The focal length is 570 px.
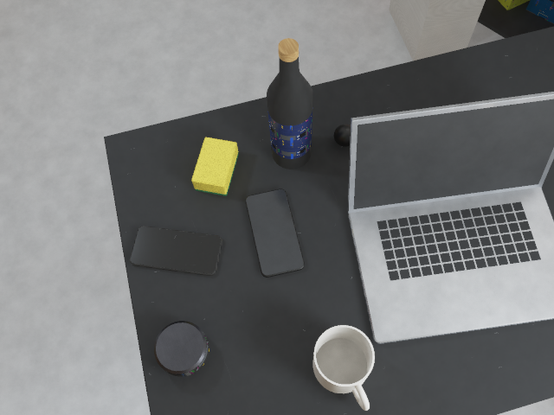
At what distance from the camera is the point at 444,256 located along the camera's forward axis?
3.216 feet

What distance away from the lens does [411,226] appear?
1007mm

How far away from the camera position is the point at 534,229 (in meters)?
0.996

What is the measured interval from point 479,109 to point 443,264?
272 millimetres

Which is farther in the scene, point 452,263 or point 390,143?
point 452,263

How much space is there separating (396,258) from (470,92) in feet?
1.315

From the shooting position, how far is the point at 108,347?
1.671 m

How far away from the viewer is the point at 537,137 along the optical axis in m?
0.929

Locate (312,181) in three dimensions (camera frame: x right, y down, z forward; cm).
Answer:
(6.7, -5.0, 106.6)

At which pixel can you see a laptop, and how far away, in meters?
(460,216), 1.011 meters

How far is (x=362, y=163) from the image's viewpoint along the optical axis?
0.929m

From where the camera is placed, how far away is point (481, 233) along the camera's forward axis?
996 mm

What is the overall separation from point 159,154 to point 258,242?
0.272 meters

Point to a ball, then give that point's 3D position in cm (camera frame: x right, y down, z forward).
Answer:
[343,135], at (12.4, -13.5, 106.0)

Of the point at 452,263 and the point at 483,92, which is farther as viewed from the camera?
the point at 483,92

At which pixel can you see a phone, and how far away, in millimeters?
(274,233), 1015 millimeters

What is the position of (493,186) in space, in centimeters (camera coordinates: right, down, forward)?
(38.8, -3.8, 101.2)

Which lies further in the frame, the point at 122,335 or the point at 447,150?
the point at 122,335

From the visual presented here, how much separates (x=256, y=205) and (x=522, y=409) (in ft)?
3.417

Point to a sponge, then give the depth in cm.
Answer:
(215,166), 104.1 cm

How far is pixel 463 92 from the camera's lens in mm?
1138
